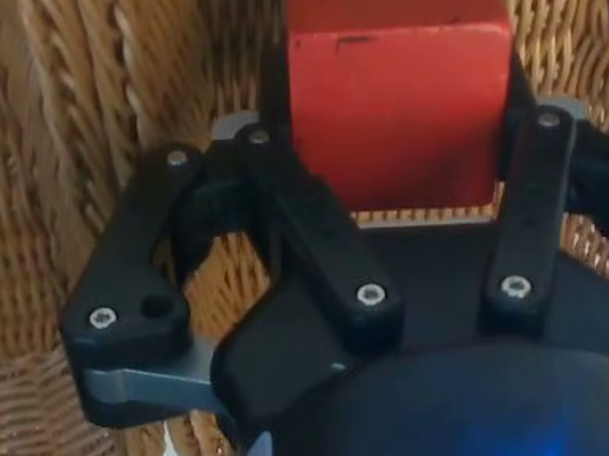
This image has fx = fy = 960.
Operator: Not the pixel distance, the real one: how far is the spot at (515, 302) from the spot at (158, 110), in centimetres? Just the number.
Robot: 15
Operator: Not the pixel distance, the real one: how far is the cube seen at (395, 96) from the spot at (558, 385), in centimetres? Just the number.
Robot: 8
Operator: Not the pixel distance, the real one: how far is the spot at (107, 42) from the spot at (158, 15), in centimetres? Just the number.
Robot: 2
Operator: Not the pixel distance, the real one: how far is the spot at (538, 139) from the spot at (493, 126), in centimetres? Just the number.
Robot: 2
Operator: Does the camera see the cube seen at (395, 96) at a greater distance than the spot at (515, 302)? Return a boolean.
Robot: True
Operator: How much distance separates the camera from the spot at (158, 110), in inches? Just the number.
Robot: 10
